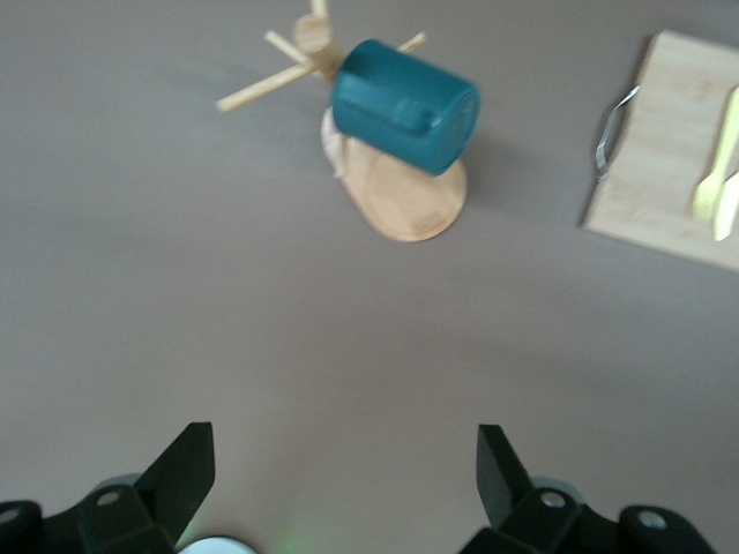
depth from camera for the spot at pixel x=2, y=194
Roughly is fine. 63 cm
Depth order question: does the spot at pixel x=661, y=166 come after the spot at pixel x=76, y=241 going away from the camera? no
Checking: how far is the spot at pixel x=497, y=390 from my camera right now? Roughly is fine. 63 cm
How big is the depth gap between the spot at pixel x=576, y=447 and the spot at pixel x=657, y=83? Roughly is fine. 11 cm
